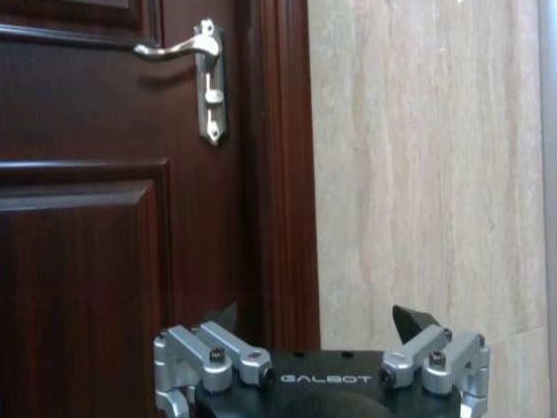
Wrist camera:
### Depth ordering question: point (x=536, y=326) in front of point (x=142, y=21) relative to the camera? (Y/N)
N.

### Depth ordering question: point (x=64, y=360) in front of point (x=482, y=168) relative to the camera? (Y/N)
Y.

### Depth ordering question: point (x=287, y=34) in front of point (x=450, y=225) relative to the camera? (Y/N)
Y.

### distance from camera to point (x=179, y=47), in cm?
45.8 cm or so.

